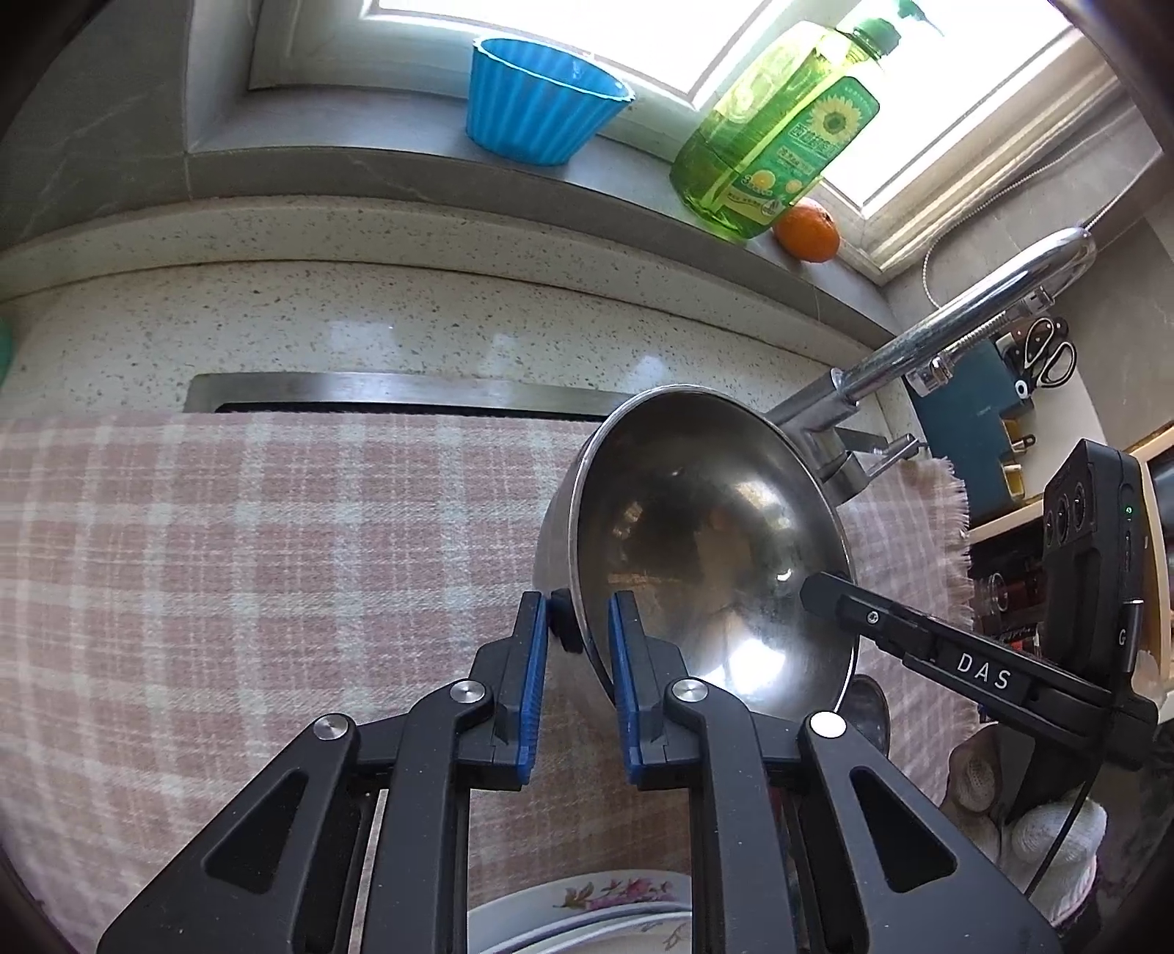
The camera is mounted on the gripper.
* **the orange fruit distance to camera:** 13.2 in
